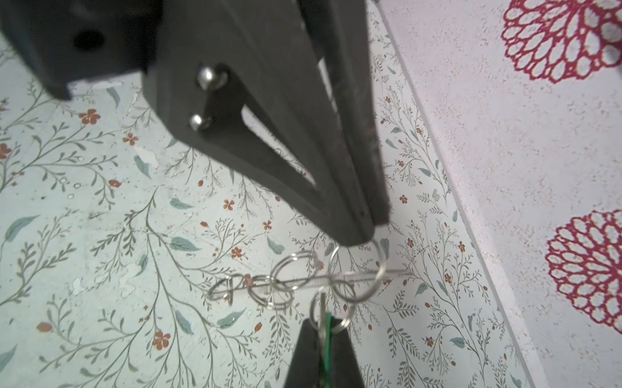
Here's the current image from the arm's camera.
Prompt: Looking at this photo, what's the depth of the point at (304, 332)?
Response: 8.5cm from the camera.

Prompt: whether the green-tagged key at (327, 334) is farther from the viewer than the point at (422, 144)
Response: no

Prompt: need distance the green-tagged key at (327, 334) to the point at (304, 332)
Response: 0.8cm

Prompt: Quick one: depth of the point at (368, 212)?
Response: Maybe 7.8cm.

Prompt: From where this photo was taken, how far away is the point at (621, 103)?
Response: Maybe 31.8cm.

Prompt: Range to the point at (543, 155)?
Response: About 40.1cm.

